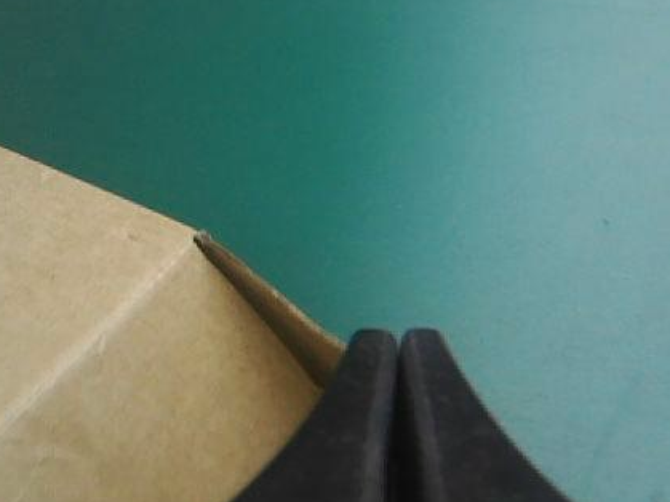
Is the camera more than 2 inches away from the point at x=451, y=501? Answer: yes
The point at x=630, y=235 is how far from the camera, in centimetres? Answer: 43.2 centimetres
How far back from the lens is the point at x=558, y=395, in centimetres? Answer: 40.3 centimetres
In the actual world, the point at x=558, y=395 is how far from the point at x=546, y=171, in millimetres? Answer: 134 millimetres
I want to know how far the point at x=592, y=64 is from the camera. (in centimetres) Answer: 48.8 centimetres
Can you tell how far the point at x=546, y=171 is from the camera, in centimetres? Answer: 46.1 centimetres
